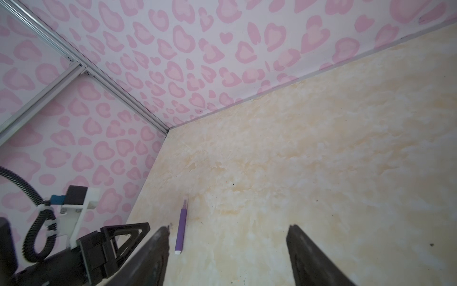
Give the two-axis move, ignoring depth, that centers the gripper on the purple pen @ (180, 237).
[1] right by 4.4in; up by 11.0in
[2] left by 4.4in; up by 11.0in
[3] right by 4.4in; down by 11.0in
[4] left by 4.4in; down by 11.0in
Answer: 4
How deep is the purple pen relative to the fingertips, in the gripper's pointing direction?
[1] 16.5in
[2] 7.5in
Answer: 2
